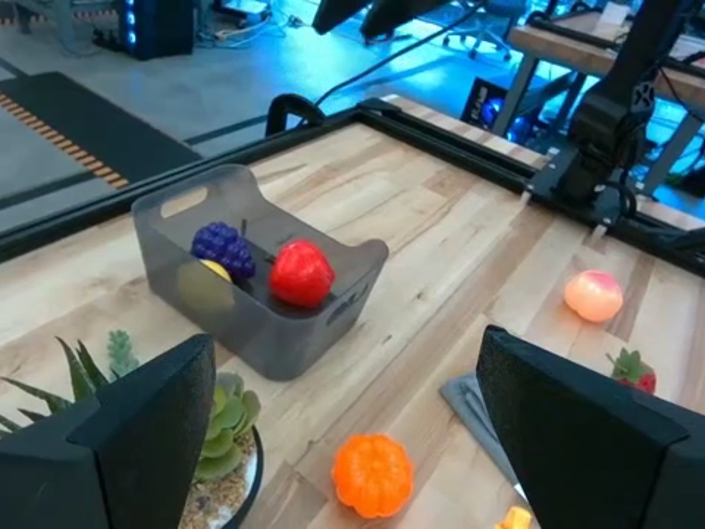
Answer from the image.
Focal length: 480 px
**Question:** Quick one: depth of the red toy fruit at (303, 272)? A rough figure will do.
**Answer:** Around 42cm

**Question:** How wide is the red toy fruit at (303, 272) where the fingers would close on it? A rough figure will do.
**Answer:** Around 5cm

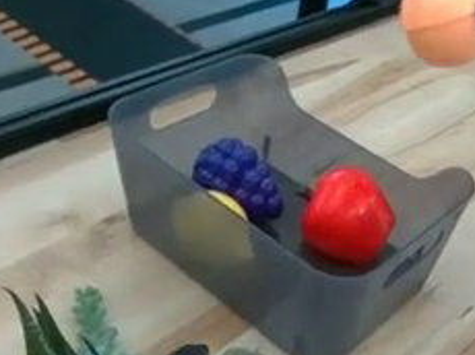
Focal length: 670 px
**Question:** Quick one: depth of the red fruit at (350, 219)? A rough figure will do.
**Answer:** Around 42cm

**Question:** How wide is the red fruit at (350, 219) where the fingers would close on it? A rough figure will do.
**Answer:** Around 5cm

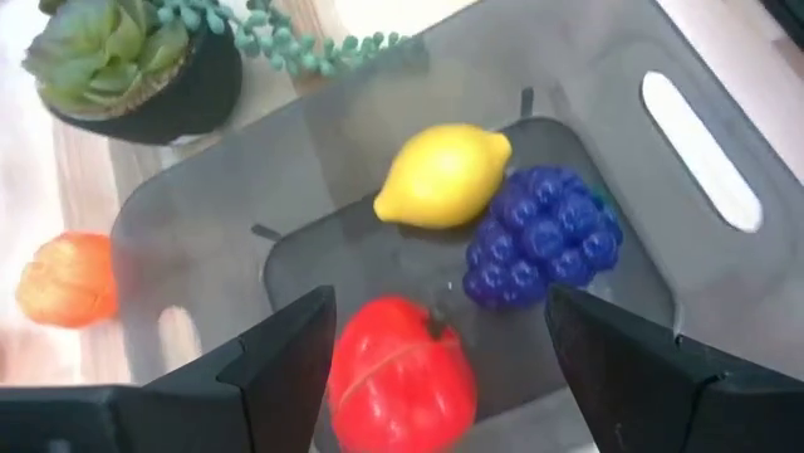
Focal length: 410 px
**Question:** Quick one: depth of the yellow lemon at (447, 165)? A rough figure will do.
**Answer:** Around 16cm

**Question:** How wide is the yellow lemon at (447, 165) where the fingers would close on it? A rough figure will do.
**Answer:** Around 5cm

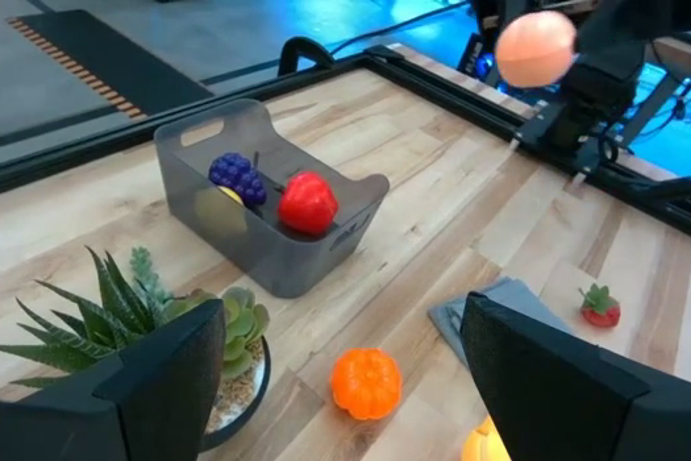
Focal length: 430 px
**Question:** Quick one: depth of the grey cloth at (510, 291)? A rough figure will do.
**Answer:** Around 42cm

